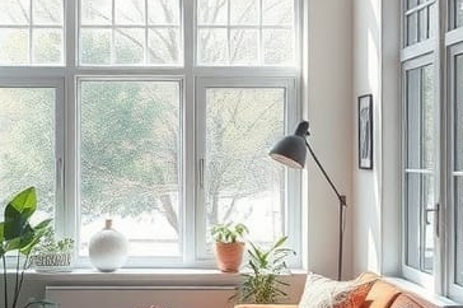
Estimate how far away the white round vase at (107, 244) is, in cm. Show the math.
Edges: (108, 217), (108, 272)
Actual span ≈ 37.2 cm
Apparent span = 272 - 217 = 55 px
Focal length ≈ 1020 px
Depth = focal length × actual span / apparent span = 1020 × 37.2 / 55 = 689.9 cm
